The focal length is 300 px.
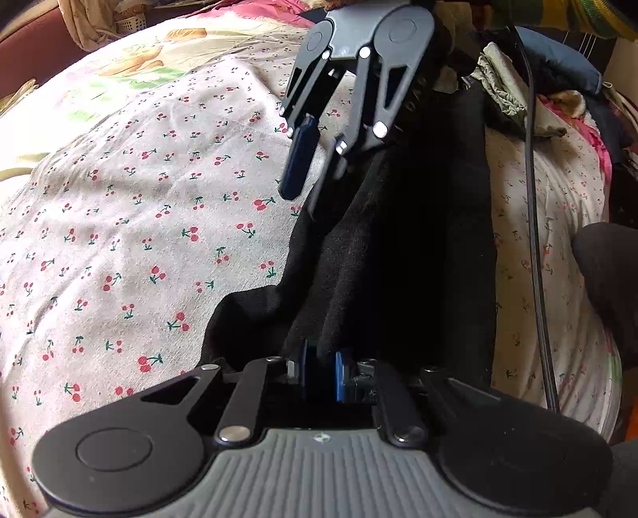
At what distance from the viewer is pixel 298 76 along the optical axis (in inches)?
7.47

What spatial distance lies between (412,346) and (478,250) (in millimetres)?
89

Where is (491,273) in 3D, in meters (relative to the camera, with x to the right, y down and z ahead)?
(0.121, -0.001, 0.187)

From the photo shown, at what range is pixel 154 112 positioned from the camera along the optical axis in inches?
11.23

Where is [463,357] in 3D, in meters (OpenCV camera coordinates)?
(0.090, 0.051, 0.168)

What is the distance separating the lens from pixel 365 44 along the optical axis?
13.4 centimetres

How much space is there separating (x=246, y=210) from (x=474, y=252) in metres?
0.183

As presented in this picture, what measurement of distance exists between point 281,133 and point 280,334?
0.711 feet

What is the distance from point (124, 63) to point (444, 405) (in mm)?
734

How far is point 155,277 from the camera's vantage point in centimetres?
19.8

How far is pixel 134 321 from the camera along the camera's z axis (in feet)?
0.581

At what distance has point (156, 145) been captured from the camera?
264 millimetres

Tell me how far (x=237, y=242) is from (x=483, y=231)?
0.193m

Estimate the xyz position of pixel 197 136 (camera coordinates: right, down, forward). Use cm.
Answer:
(-13.3, -15.1, 27.7)

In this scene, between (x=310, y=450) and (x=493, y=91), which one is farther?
(x=493, y=91)

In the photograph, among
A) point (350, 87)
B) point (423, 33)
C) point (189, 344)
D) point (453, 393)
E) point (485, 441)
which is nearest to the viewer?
point (485, 441)

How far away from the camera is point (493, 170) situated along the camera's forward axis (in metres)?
0.313

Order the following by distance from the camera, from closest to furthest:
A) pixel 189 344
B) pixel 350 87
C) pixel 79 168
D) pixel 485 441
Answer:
pixel 485 441
pixel 189 344
pixel 79 168
pixel 350 87

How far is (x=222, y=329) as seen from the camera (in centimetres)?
17.1

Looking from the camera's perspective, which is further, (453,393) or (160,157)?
(160,157)

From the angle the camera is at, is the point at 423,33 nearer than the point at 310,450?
No

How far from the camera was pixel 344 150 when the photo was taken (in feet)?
0.500

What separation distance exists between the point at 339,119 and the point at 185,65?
32.9 cm
